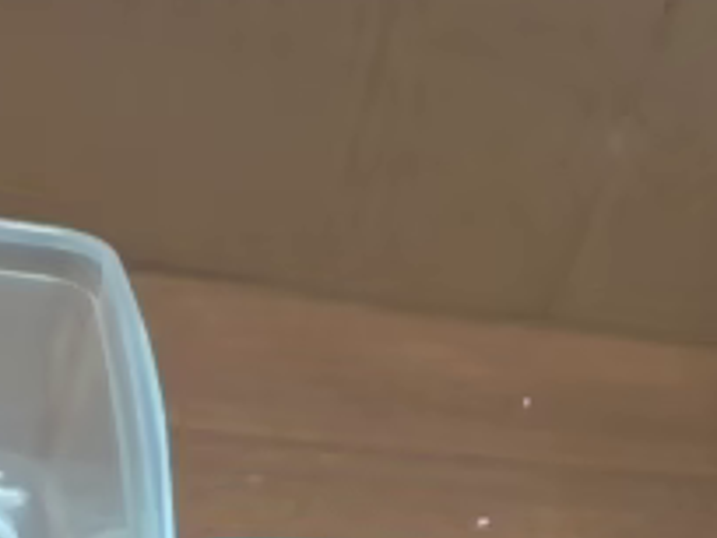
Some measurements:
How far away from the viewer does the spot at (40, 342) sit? The camera is 36.8 cm from the spot at (40, 342).
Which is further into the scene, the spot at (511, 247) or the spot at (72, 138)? the spot at (511, 247)
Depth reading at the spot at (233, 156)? It's about 60.8 cm away.
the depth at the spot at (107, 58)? 57.0 cm, roughly.
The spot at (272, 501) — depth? Depth: 44.4 cm.
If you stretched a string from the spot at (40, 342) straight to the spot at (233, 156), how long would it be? Straight line: 25.7 cm.
